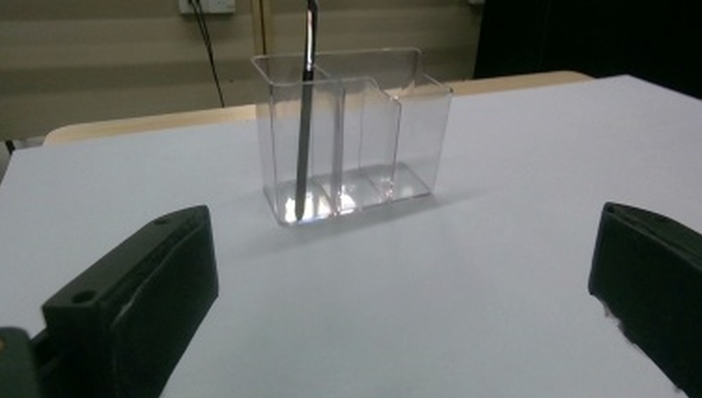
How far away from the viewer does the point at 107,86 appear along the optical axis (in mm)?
1302

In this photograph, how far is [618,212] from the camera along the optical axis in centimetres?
7.6

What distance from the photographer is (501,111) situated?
48.1 cm

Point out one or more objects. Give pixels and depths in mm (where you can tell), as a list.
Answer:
- dark pen [307,101]: 237 mm
- clear plastic holder [355,146]

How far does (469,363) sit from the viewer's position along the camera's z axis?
20.1 cm

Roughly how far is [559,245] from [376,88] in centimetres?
16.7

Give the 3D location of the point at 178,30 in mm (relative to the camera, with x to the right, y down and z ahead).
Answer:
(-555, -541, 1309)

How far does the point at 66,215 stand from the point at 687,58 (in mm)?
1330

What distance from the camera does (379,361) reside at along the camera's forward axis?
0.200 metres

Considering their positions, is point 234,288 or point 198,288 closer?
point 198,288

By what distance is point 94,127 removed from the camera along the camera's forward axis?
17.86 inches

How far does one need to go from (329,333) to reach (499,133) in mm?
307

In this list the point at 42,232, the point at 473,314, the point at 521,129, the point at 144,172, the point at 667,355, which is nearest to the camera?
the point at 667,355

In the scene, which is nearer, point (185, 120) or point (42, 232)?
point (42, 232)

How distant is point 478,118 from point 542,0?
3.837 feet

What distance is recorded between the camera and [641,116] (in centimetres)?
48.8

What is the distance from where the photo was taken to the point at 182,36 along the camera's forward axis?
1.321 meters

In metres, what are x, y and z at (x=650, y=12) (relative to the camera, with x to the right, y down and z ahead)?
(0.814, -0.507, 1.060)
